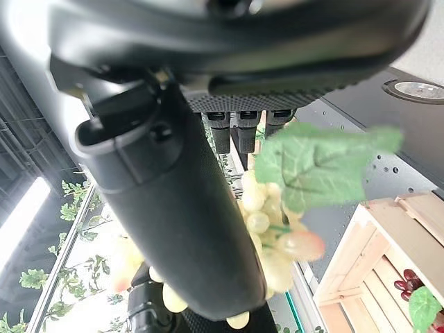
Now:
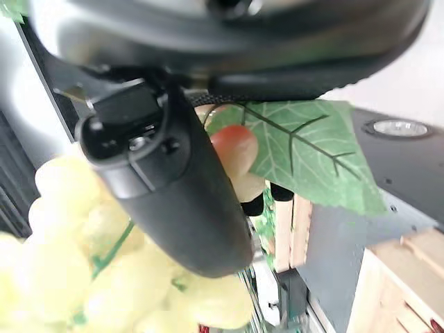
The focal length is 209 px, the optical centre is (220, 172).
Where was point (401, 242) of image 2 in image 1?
[395, 201]
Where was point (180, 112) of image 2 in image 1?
on the gripper
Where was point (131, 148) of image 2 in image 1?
moved
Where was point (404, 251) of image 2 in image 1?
[396, 209]
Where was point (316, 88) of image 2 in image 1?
on the gripper
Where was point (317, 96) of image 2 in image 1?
on the gripper
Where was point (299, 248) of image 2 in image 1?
hidden
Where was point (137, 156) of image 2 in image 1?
moved
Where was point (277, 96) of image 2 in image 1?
on the gripper
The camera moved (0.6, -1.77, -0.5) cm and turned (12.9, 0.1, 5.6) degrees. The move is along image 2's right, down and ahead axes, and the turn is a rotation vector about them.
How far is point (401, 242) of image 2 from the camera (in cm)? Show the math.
In image 1: (395, 201)
Lens distortion: small
With the camera's turn undone = (395, 201) rotated by (-12.9, -0.1, -5.6) degrees = (407, 233)
Disparity in y = 233 - 242 = -9 px, too small to triangulate
Depth by eye: about 33.6 cm
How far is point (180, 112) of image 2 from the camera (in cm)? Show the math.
In image 1: it moves with the camera, so can't triangulate
Depth by eye: about 5.5 cm
